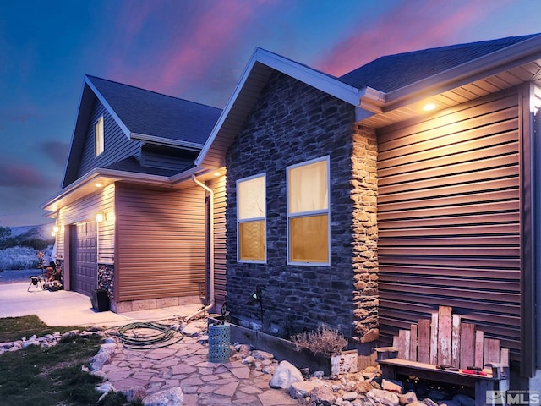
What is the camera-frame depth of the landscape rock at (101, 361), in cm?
527.0
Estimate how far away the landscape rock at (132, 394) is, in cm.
398.6
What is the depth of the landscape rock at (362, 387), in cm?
411.3
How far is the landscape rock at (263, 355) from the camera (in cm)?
535.9
